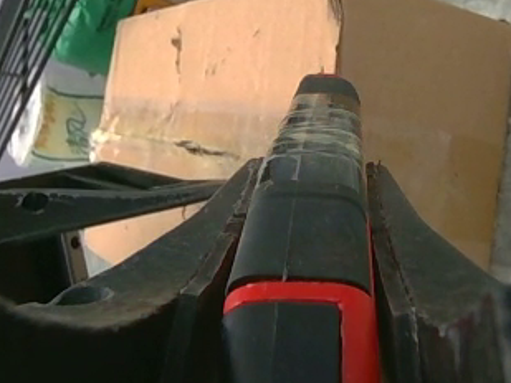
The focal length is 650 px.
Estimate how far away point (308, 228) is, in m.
0.093
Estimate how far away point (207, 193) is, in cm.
27.5
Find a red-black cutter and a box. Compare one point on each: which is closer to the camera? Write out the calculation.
Red-black cutter: pixel (301, 364), depth ~ 7.5 cm
Box: pixel (205, 75), depth ~ 33.4 cm
Depths: 7.5 < 33.4
Answer: red-black cutter
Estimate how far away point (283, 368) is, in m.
0.074
